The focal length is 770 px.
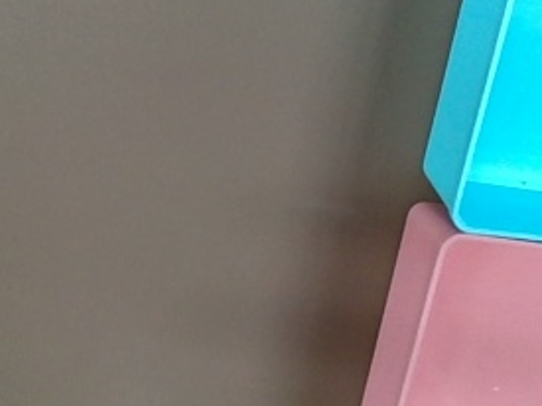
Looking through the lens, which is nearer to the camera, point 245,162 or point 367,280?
point 245,162

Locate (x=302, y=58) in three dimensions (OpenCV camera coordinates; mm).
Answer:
(22, -106, 568)

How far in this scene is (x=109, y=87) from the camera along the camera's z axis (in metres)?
0.557

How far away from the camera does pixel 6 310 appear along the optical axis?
601mm

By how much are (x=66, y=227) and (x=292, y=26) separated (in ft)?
0.755

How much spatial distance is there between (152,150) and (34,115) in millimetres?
92

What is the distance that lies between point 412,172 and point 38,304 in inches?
12.42

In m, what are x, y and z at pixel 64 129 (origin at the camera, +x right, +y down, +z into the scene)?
(-0.156, -0.056, 0.562)

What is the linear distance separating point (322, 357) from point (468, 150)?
0.232 metres

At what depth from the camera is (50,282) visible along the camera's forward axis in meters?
0.598

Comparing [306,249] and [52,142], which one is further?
[306,249]

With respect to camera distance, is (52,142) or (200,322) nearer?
(52,142)

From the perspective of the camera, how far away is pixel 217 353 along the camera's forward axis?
2.082 feet

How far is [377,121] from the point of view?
1.935ft

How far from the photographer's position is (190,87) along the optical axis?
0.564 metres

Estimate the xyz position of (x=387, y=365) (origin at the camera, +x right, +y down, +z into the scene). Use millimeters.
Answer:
(89, 127, 605)

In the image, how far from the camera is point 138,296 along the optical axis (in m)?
0.611

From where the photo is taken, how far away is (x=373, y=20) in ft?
1.856

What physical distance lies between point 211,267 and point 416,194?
170 mm

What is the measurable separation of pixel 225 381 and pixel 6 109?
28.7 cm

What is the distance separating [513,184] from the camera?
0.618 m
